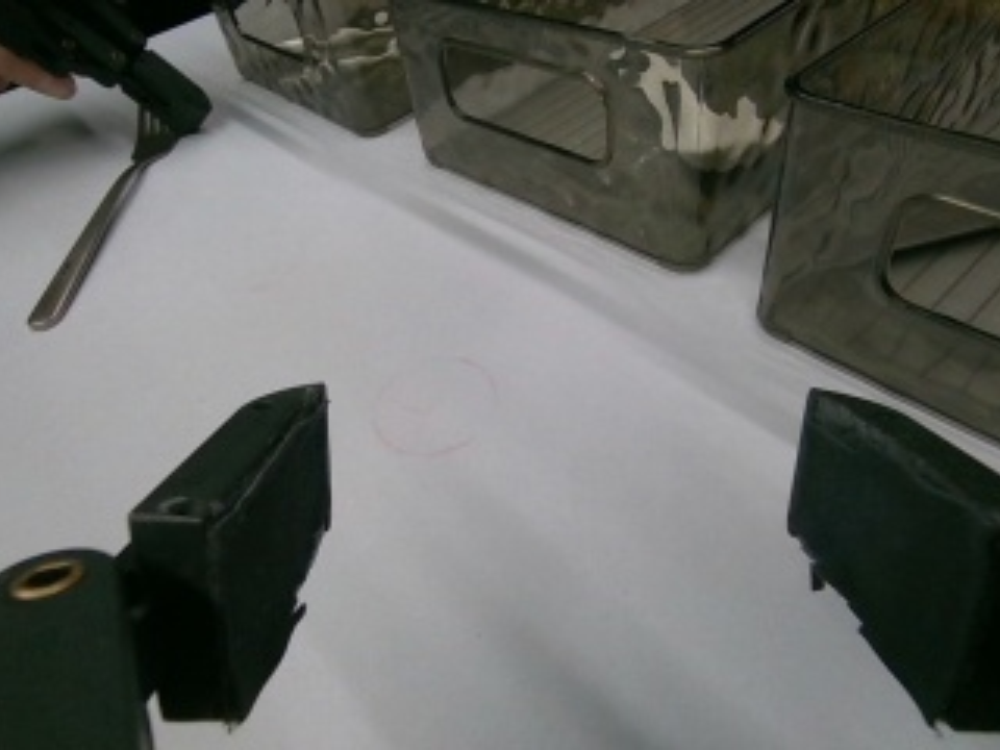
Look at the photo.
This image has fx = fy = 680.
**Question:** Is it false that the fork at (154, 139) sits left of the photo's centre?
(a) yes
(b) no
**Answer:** b

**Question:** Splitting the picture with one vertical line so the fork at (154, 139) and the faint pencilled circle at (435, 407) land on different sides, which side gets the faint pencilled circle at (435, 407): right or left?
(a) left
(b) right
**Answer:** b

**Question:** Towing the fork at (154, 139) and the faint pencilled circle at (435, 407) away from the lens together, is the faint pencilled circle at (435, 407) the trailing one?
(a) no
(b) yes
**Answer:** b

